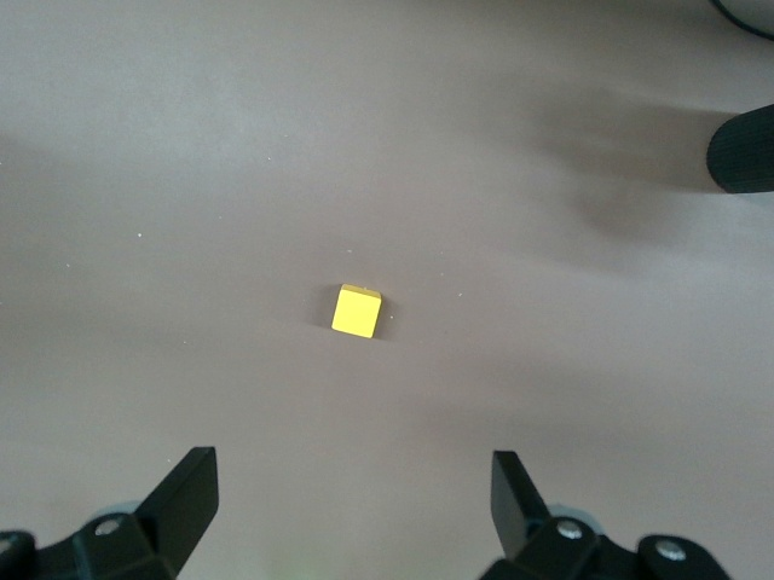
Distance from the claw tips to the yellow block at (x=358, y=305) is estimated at 15.5 inches.
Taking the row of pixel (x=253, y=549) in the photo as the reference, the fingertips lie above it.
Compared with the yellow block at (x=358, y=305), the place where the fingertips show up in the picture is lower.
